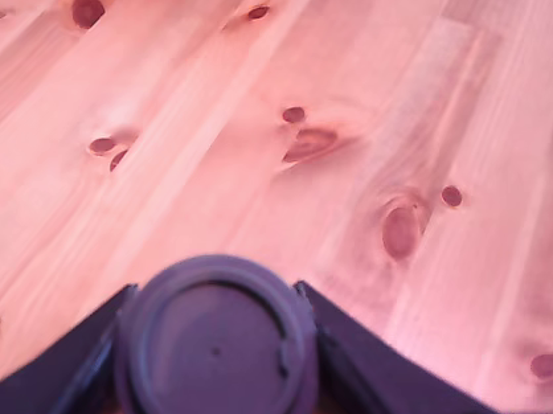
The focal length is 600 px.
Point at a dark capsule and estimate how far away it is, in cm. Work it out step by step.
Position in the image: (216, 361)
Opposite edges: (115, 366), (314, 366)
Size in the image = 314 - 115 = 199 px
Real size: about 3.2 cm
Depth = focal length * real size / size in the image = 600 * 3.2 / 199 = 9.6 cm
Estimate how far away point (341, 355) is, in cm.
9.3
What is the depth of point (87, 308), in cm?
32.6
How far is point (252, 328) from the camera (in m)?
0.10
